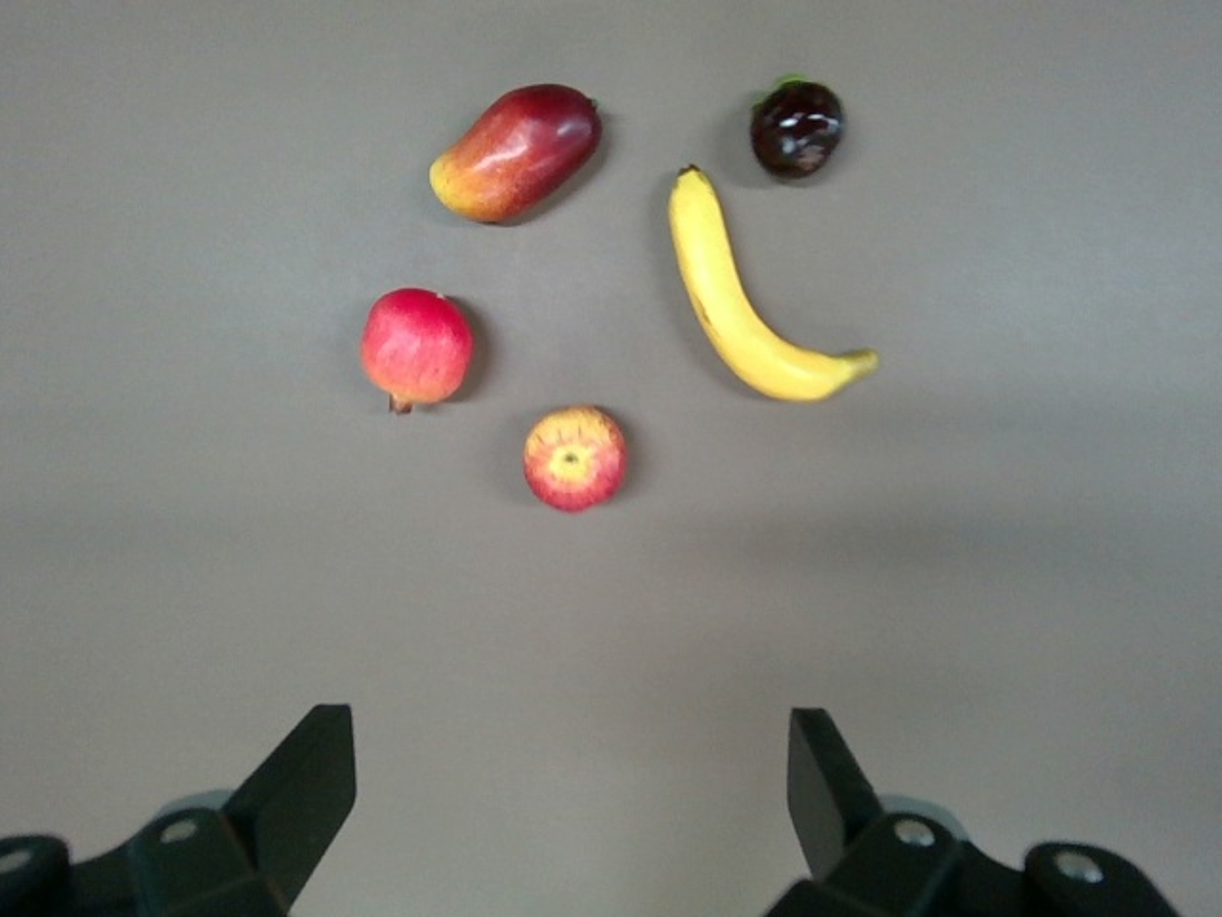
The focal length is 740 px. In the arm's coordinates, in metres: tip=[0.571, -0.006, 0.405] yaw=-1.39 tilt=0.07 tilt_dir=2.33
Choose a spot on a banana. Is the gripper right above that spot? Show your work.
Banana: at (737, 306)
Spot straight below the gripper: (637, 479)
Gap right in the image ≈ 0.072 m
Gap up in the image ≈ 0.125 m
Image right, in the arm's axes = (cos(yaw), sin(yaw)) = (cos(-1.39), sin(-1.39)) = (0.180, -0.984)
Image up, in the arm's axes = (-sin(yaw), cos(yaw)) = (0.984, 0.180)
Move = gap right × image right + gap up × image up = 0.072 × (0.180, -0.984) + 0.125 × (0.984, 0.180) = (0.136, -0.048) m
New position = tip + move = (0.571, -0.006) + (0.136, -0.048) = (0.707, -0.054) m
Distance to move = √(0.136² + (-0.048)²) = 0.144 m
Lined up (within 0.02 m)? 0.144 ≥ 0.02, so no
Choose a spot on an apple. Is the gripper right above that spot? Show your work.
Apple: at (575, 459)
Spot straight below the gripper: (637, 479)
Gap right in the image ≈ -0.039 m
Gap up in the image ≈ 0.023 m
Image right, in the arm's axes = (cos(yaw), sin(yaw)) = (cos(-1.39), sin(-1.39)) = (0.180, -0.984)
Image up, in the arm's axes = (-sin(yaw), cos(yaw)) = (0.984, 0.180)
Move = gap right × image right + gap up × image up = -0.039 × (0.180, -0.984) + 0.023 × (0.984, 0.180) = (0.016, 0.043) m
New position = tip + move = (0.571, -0.006) + (0.016, 0.043) = (0.587, 0.037) m
Distance to move = √(0.016² + 0.043²) = 0.046 m
Lined up (within 0.02 m)? 0.046 ≥ 0.02, so no
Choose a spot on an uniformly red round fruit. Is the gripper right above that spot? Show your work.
Uniformly red round fruit: at (415, 348)
Spot straight below the gripper: (637, 479)
Gap right in the image ≈ -0.142 m
Gap up in the image ≈ 0.100 m
Image right, in the arm's axes = (cos(yaw), sin(yaw)) = (cos(-1.39), sin(-1.39)) = (0.180, -0.984)
Image up, in the arm's axes = (-sin(yaw), cos(yaw)) = (0.984, 0.180)
Move = gap right × image right + gap up × image up = -0.142 × (0.180, -0.984) + 0.100 × (0.984, 0.180) = (0.073, 0.158) m
New position = tip + move = (0.571, -0.006) + (0.073, 0.158) = (0.644, 0.152) m
Distance to move = √(0.073² + 0.158²) = 0.174 m
Lined up (within 0.02 m)? 0.174 ≥ 0.02, so no
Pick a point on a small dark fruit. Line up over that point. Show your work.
Small dark fruit: at (799, 130)
Spot straight below the gripper: (637, 479)
Gap right in the image ≈ 0.109 m
Gap up in the image ≈ 0.233 m
Image right, in the arm's axes = (cos(yaw), sin(yaw)) = (cos(-1.39), sin(-1.39)) = (0.180, -0.984)
Image up, in the arm's axes = (-sin(yaw), cos(yaw)) = (0.984, 0.180)
Move = gap right × image right + gap up × image up = 0.109 × (0.180, -0.984) + 0.233 × (0.984, 0.180) = (0.249, -0.065) m
New position = tip + move = (0.571, -0.006) + (0.249, -0.065) = (0.820, -0.071) m
Distance to move = √(0.249² + (-0.065)²) = 0.257 m
Lined up before moving (within 0.02 m)? 0.257 ≥ 0.02, so no
